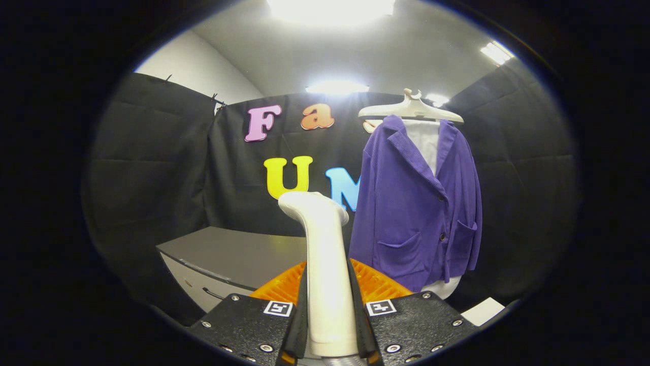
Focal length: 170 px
How far away from the viewer does the purple corduroy jacket at (421, 208) sit? Use mm. Number only.
414
For my depth test, please say which of the white shirt at (424, 140) and the grey cabinet at (238, 254) is the farther object.
white shirt
From the camera, how far is point (324, 179)? Use mm. Number only.
1040
How far off is point (442, 165) from the white shirt at (424, 140)? Use mm. Number only.
107
